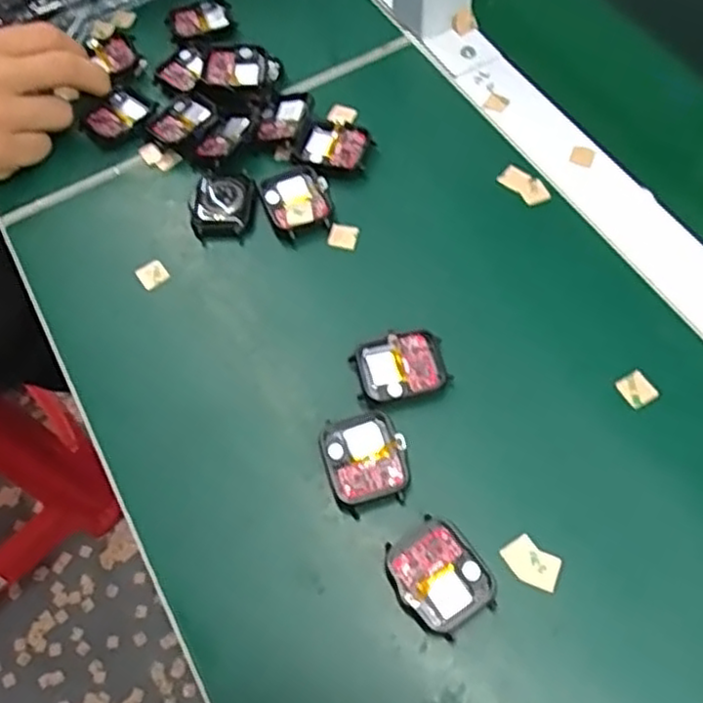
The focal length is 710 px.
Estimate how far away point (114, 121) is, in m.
0.46
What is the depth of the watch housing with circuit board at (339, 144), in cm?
44.0
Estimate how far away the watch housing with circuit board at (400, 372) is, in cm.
36.6
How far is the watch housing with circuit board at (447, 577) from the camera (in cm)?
31.5
